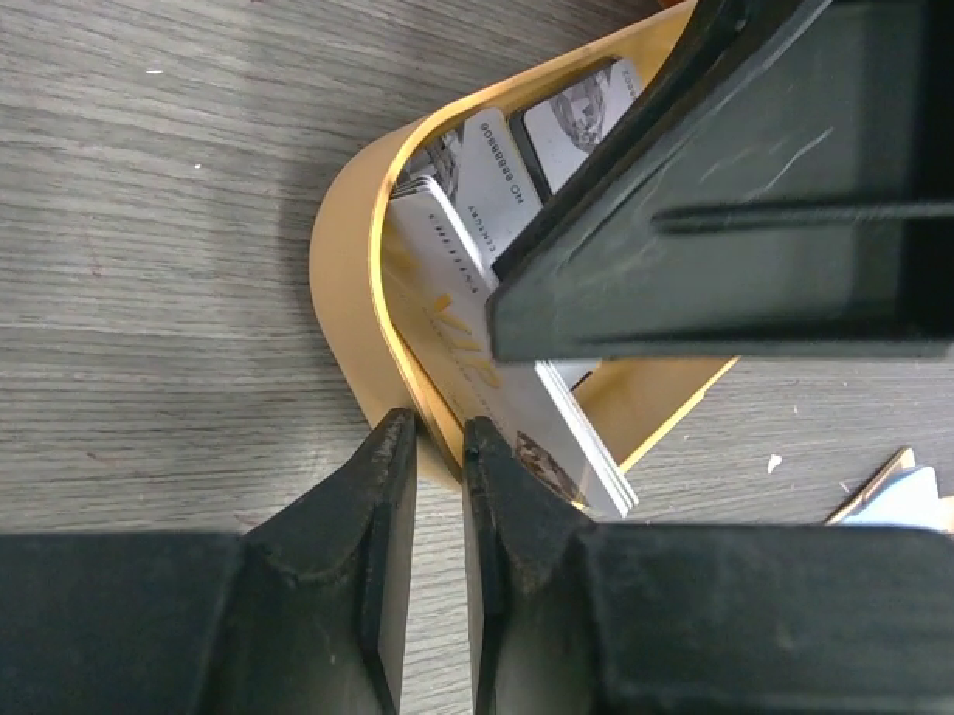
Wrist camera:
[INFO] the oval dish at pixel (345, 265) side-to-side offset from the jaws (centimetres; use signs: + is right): -1.8
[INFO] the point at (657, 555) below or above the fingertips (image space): below
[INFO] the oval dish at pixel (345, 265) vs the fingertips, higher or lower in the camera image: higher
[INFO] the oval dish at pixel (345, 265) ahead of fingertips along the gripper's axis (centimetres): 1.8
